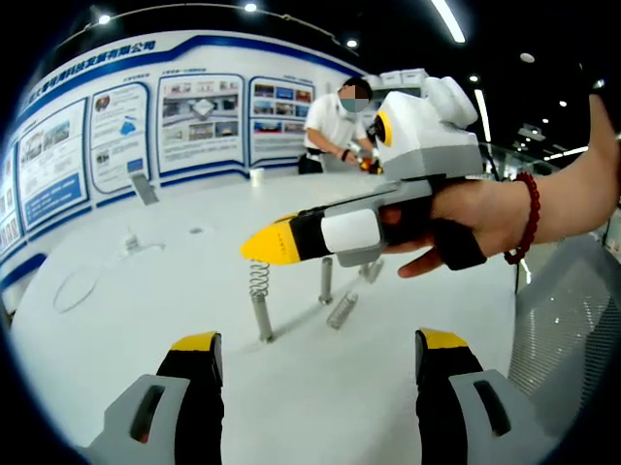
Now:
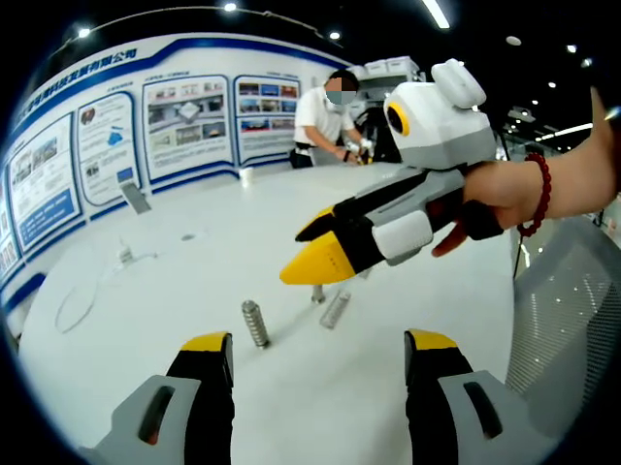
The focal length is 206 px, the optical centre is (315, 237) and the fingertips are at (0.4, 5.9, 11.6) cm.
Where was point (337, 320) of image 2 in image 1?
[344, 320]
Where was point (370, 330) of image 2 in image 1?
[376, 333]
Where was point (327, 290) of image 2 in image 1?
[335, 291]
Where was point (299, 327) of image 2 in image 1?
[304, 325]
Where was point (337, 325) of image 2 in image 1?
[343, 325]
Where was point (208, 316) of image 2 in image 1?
[210, 308]
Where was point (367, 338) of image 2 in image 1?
[373, 340]
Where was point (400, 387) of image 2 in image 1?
[402, 389]
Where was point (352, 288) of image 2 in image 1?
[359, 291]
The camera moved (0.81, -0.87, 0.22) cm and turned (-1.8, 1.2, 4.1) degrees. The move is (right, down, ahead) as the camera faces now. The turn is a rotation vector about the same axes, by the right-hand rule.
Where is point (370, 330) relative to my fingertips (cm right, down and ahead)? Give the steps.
Match in image 1: (376, 333)
Lens distortion: large, but it has little effect on this depth
With the camera's turn undone = (376, 333) rotated by (1.8, -1.2, -4.1) degrees = (377, 320)
Shift in y = 320 - 330 = -10 px
Pixels from centre = 320 - 237 = 83 px
Depth = (focal length * move down - pixels from centre * move ahead) / shift = (206 * (-0.87) - 83 * 0.22) / (-10) = (-179.22 - 18.26) / (-10) = -197.48 / (-10) = 19.7 cm
Right of the camera: about 5.8 cm
Down from the camera: about 9.9 cm
From the fingertips = (right, down, depth) - fingertips = (5.8, 9.9, 19.7) - (0.4, 5.9, 11.6) = (5.4, 4.0, 8.1) cm
If I closed now, would that point be between the fingertips? no
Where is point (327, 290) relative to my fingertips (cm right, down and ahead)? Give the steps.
Match in image 1: (335, 291)
Lens distortion: small
With the camera's turn undone = (335, 291) rotated by (1.8, -1.2, -4.1) degrees = (334, 283)
Shift in x = 334 - 327 = 7 px, too small to triangulate
Depth: about 25.7 cm
Right of the camera: about 1.6 cm
Down from the camera: about 6.8 cm
From the fingertips = (right, down, depth) - fingertips = (1.6, 6.8, 25.7) - (0.4, 5.9, 11.6) = (1.2, 0.9, 14.1) cm
If I closed now, would that point be between the fingertips? no
